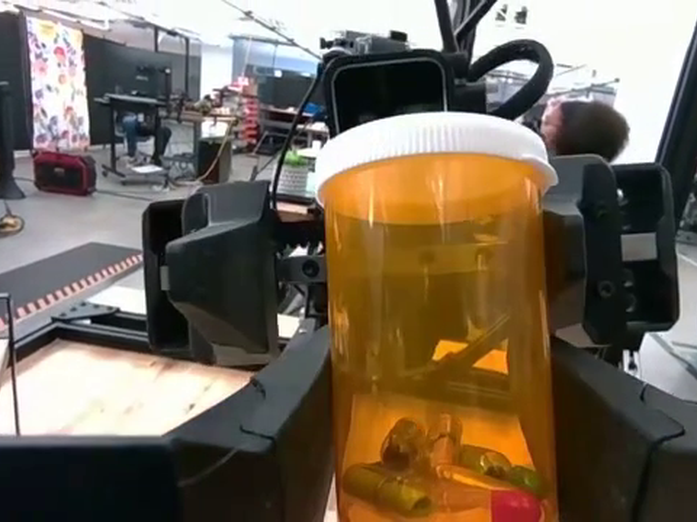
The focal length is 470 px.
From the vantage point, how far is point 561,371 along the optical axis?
78mm

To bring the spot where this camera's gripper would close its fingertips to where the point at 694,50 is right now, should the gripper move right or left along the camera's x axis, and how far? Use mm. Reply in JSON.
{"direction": "right", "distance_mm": 333}

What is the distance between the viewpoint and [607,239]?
155 mm

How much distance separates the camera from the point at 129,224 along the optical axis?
13.604ft

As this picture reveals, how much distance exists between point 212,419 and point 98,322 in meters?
0.714

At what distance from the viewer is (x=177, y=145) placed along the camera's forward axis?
18.793 ft

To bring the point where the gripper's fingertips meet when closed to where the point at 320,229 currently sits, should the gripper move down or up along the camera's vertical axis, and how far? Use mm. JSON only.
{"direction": "up", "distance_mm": 32}

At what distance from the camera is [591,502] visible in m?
0.068

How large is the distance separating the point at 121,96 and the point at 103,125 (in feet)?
1.241

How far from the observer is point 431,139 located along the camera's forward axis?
0.083 m

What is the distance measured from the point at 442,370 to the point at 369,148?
0.042 meters

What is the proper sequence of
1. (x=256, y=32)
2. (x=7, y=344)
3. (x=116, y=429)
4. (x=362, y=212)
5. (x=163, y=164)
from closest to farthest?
(x=362, y=212)
(x=7, y=344)
(x=116, y=429)
(x=256, y=32)
(x=163, y=164)

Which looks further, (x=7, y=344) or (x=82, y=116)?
(x=82, y=116)

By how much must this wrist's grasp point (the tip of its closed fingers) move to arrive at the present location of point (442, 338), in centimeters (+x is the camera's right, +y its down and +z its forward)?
(-0.5, -0.7, -2.8)

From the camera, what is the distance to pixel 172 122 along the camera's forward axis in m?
5.659

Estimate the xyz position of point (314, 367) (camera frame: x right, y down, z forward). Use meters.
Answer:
(-0.006, 0.018, 0.080)

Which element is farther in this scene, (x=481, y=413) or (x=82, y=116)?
(x=82, y=116)

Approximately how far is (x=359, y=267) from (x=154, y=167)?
596.5 cm

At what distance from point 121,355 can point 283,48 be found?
5129 mm

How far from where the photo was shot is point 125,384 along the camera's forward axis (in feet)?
1.906

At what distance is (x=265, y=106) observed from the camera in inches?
210.14

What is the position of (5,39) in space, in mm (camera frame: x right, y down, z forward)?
(-2676, -1737, 3968)

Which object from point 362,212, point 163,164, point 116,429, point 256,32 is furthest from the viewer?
point 163,164

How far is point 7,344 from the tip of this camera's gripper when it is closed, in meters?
0.384

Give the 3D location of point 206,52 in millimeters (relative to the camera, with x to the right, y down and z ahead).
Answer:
(-1537, -2286, 5333)

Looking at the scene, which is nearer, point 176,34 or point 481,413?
point 481,413

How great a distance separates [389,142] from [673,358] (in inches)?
131.41
